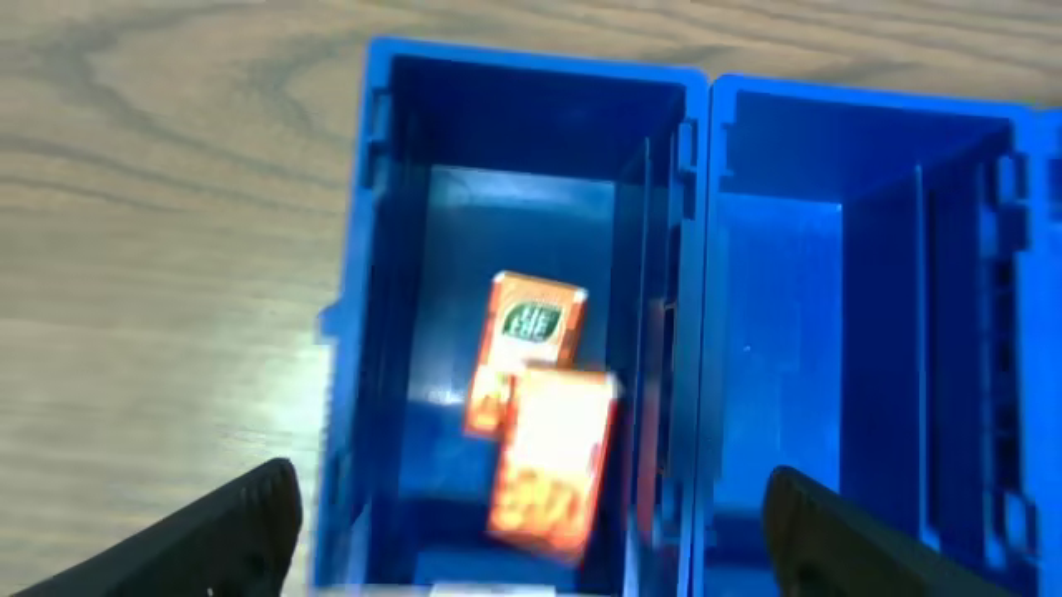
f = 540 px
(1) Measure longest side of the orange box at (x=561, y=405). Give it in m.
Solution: 0.063 metres
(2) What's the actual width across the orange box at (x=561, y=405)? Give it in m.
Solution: 0.034 metres
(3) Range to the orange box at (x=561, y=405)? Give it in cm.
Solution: 17.4 centimetres
